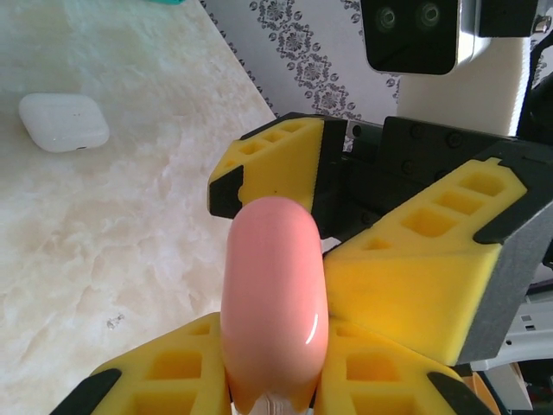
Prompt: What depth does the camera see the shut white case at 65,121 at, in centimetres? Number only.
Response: 24.9

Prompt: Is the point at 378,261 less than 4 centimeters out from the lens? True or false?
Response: False.

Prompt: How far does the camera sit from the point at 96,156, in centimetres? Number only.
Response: 28.2

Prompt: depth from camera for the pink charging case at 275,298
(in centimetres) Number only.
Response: 5.8

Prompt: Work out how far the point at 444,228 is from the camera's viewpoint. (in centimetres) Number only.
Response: 8.6

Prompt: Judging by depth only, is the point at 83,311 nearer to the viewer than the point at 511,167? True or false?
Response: False.

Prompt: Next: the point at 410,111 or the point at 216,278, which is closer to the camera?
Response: point at 410,111

